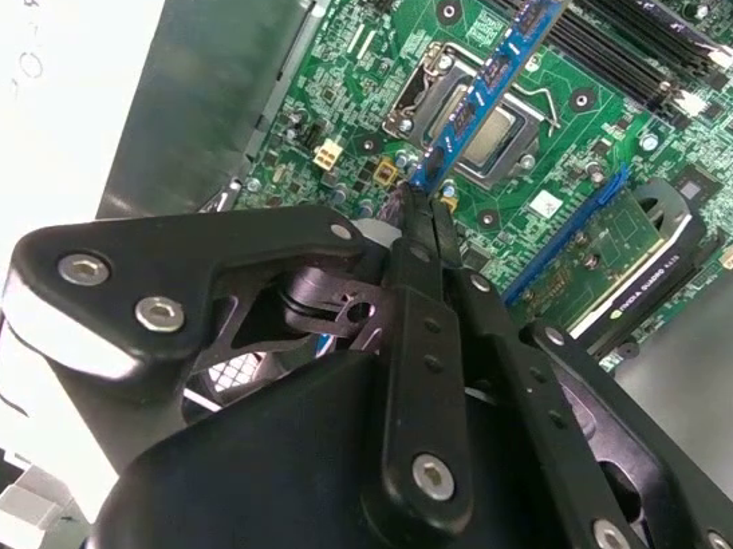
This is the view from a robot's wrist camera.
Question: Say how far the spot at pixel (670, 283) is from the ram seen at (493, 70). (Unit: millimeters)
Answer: ~170 mm

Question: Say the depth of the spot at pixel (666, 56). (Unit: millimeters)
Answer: ~226 mm

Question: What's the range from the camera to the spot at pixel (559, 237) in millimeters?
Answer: ~272 mm

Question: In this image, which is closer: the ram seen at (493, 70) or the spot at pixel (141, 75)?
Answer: The spot at pixel (141, 75)

